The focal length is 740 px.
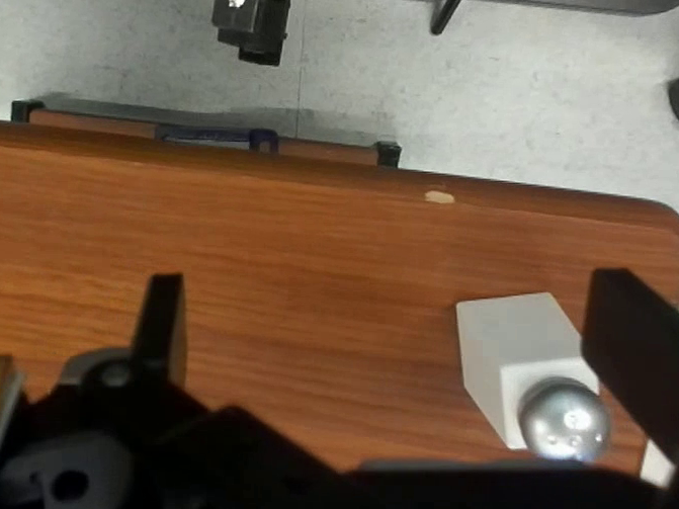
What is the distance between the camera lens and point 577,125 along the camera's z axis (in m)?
1.10

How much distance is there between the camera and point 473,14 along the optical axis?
103.8 centimetres

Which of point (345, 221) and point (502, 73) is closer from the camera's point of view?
point (345, 221)

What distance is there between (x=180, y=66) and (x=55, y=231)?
0.77 meters

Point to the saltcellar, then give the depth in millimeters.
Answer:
(504, 350), 265 millimeters

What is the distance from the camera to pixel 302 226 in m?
0.31

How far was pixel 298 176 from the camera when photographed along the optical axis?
30.7 cm

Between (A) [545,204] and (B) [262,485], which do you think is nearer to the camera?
(B) [262,485]

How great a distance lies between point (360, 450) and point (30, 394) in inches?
9.62

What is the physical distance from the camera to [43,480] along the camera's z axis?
10.9cm

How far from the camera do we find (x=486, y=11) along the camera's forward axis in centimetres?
103.9

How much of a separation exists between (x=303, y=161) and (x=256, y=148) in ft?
2.21

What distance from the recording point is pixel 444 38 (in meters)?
1.04

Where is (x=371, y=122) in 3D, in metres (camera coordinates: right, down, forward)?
(0.045, -0.189, 1.068)

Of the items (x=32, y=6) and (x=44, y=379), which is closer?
(x=44, y=379)

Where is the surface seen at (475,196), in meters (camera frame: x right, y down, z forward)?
(0.055, -0.024, 0.311)

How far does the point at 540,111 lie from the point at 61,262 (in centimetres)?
89.7

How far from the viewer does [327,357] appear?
1.070 ft
